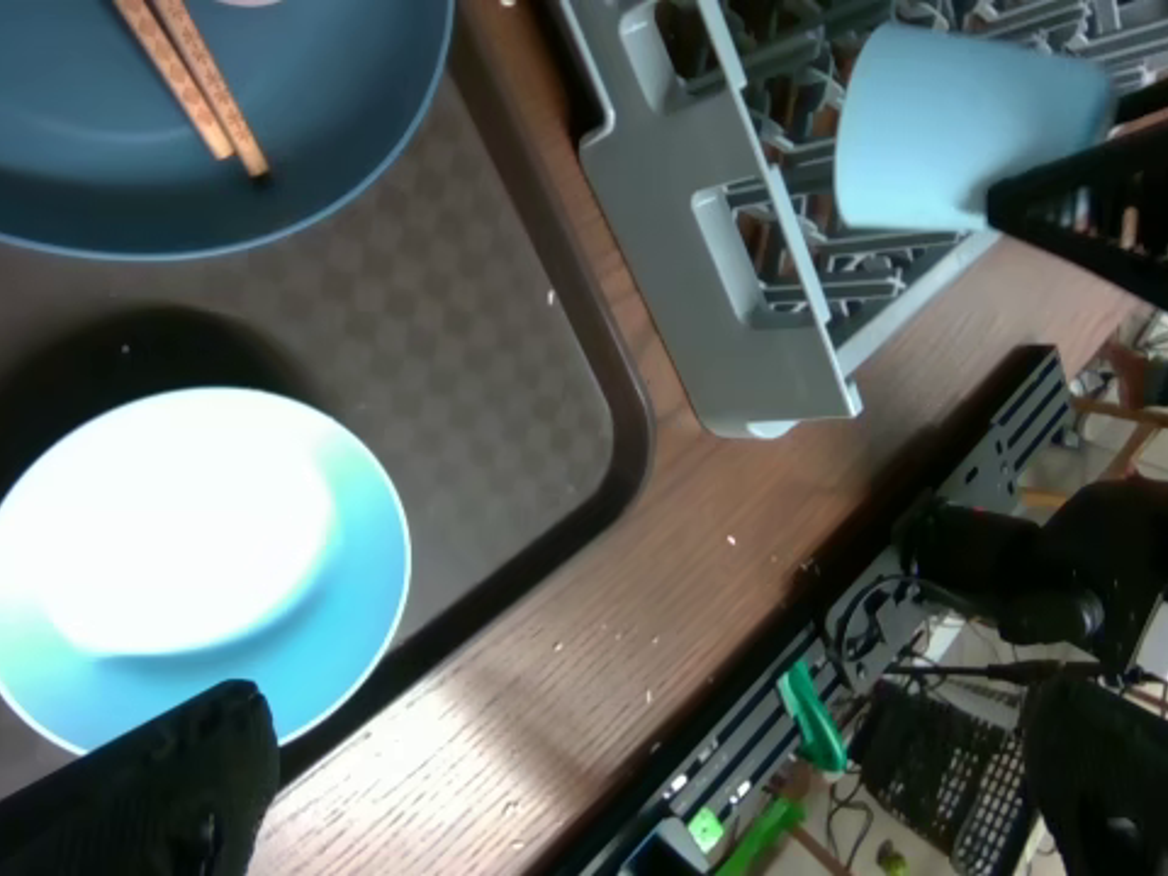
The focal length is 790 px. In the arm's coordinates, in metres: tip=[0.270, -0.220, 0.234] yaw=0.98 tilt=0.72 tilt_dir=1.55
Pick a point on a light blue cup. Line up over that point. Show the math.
Light blue cup: at (191, 568)
Spot straight below the gripper: (253, 481)
Error right in the picture ≈ -0.021 m
Error up in the picture ≈ -0.030 m
Picture right, in the arm's axes = (cos(yaw), sin(yaw)) = (cos(0.98), sin(0.98)) = (0.557, 0.830)
Picture up, in the arm's axes = (-sin(yaw), cos(yaw)) = (-0.830, 0.557)
Move = error right · picture right + error up · picture up = -0.021 · (0.557, 0.830) + (-0.030) · (-0.830, 0.557) = (0.013, -0.034) m
New position = tip + move = (0.270, -0.220) + (0.013, -0.034) = (0.283, -0.254) m
Length of the move = √(0.013² + (-0.034)²) = 0.036 m
Already lined up (within 0.02 m)? 0.036 ≥ 0.02, so no
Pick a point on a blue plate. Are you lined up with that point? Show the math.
Blue plate: at (30, 137)
Spot straight below the gripper: (253, 481)
Error right in the picture ≈ -0.060 m
Error up in the picture ≈ 0.110 m
Picture right, in the arm's axes = (cos(yaw), sin(yaw)) = (cos(0.98), sin(0.98)) = (0.557, 0.830)
Picture up, in the arm's axes = (-sin(yaw), cos(yaw)) = (-0.830, 0.557)
Move = error right · picture right + error up · picture up = -0.060 · (0.557, 0.830) + 0.110 · (-0.830, 0.557) = (-0.125, 0.011) m
New position = tip + move = (0.270, -0.220) + (-0.125, 0.011) = (0.145, -0.209) m
Length of the move = √((-0.125)² + 0.011²) = 0.125 m
Lined up (within 0.02 m)? 0.125 ≥ 0.02, so no
